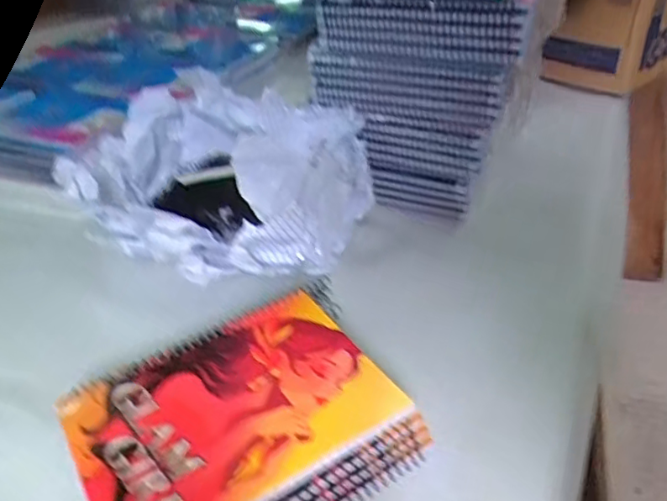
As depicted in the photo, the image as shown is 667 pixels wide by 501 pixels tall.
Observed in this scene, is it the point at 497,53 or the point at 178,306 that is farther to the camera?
the point at 178,306

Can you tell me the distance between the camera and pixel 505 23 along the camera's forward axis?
47.4 centimetres

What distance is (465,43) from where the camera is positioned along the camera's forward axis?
515 mm

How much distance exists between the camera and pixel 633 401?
136.5 centimetres

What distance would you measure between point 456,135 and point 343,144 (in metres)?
0.110

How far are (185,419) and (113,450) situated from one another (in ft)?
0.151

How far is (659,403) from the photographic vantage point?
53.88 inches

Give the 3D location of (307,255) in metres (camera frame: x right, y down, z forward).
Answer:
(-0.024, 0.004, 0.529)

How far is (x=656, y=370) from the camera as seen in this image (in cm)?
141.6

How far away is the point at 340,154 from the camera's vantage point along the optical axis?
1.883 ft

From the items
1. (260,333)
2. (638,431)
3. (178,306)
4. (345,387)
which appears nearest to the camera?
(345,387)

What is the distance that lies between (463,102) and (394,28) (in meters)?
0.091

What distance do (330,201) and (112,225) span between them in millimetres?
194

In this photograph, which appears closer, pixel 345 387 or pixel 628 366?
pixel 345 387

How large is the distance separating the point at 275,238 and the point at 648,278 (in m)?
1.408

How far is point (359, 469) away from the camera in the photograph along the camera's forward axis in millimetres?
368

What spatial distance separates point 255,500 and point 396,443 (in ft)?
0.312

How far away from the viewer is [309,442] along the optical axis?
0.368 metres

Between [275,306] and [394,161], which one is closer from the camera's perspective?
[275,306]

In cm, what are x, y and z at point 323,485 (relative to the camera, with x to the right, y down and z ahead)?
(-0.6, 14.0, 35.5)

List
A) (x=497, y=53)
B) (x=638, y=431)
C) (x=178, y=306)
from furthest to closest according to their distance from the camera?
(x=638, y=431) > (x=178, y=306) > (x=497, y=53)

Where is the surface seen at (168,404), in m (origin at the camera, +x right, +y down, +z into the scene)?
(-0.110, 0.103, 0.398)

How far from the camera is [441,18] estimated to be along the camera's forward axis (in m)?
0.512
